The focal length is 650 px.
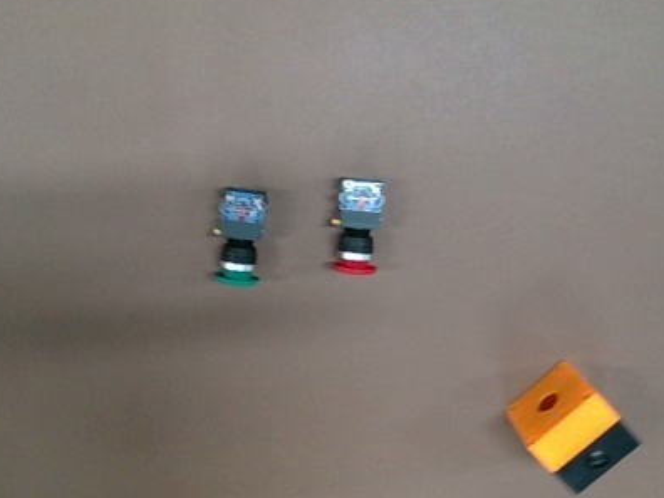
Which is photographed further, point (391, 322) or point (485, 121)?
point (391, 322)

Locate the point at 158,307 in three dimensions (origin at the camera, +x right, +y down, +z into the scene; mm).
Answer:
(-153, 53, 578)

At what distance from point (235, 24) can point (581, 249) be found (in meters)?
0.347

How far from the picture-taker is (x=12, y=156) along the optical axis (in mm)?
550

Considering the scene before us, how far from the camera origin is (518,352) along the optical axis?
0.588 metres

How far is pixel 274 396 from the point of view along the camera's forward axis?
596 mm

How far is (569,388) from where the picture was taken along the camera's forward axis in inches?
21.69

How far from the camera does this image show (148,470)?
24.09 inches

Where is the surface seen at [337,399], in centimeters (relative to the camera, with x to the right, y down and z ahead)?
(0.6, 14.1, 59.8)

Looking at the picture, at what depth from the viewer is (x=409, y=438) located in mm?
607

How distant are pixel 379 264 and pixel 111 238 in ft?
0.760

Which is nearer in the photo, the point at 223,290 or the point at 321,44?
the point at 321,44

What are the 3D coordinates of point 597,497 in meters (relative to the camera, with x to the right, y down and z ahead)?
(0.267, 0.249, 0.622)

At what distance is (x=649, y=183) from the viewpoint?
55.5 cm

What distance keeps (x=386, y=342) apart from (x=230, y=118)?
237mm

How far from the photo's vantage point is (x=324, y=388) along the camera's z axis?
0.595 m

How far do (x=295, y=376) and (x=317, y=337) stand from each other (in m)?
0.043

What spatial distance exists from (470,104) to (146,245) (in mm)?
298

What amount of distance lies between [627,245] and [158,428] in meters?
0.460

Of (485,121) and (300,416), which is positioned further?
(300,416)

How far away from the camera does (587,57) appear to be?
53.3cm
